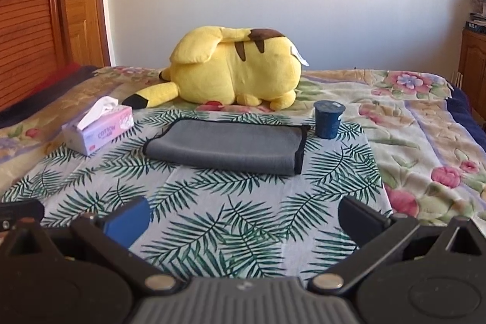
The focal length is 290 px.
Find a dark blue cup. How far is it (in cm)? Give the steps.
Position in the image: (328, 112)
Edges: (329, 100), (329, 139)
Span in pixels = 139 − 100 = 39 px
Physical span ≈ 8.1 cm
Depth = focal length × physical span / span in pixels = 290 × 8.1 / 39 = 60.2 cm
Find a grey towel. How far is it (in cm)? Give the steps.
Position in the image: (243, 147)
Edges: (146, 141), (303, 150)
Span in pixels = √((303 − 146)² + (150 − 141)²) = 157 px
Physical span ≈ 29.6 cm
Depth = focal length × physical span / span in pixels = 290 × 29.6 / 157 = 54.7 cm
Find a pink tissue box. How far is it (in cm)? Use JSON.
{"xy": [86, 140], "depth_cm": 51.6}
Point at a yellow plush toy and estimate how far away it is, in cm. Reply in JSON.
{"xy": [247, 67], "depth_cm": 77.0}
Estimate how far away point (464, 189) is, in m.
0.423
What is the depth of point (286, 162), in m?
0.463
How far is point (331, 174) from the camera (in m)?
0.476
